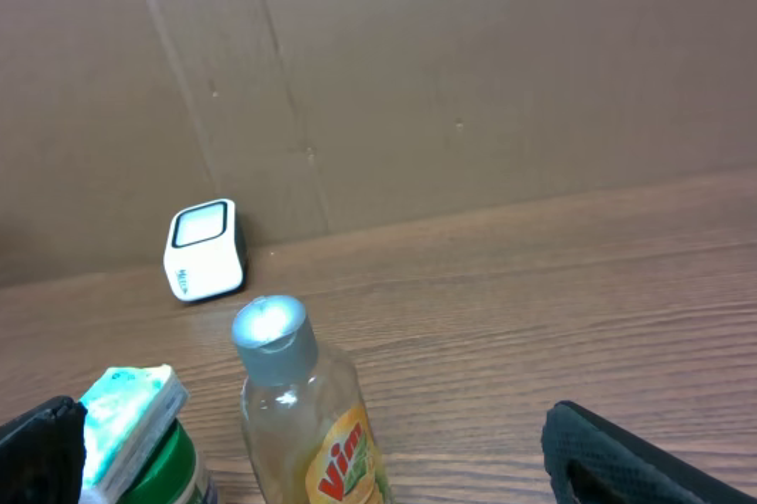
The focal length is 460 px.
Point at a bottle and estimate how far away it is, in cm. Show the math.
Location: (307, 432)
Endpoints: (243, 428), (359, 393)
Span in the image = √((359 − 243)² + (428 − 393)²) = 121 px
Physical span ≈ 5.1 cm
Distance from the camera = focal length × physical span / span in the image = 460 × 5.1 / 121 = 19.4 cm
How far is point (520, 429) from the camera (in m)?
0.295
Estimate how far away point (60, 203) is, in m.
0.731
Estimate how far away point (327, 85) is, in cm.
56.3
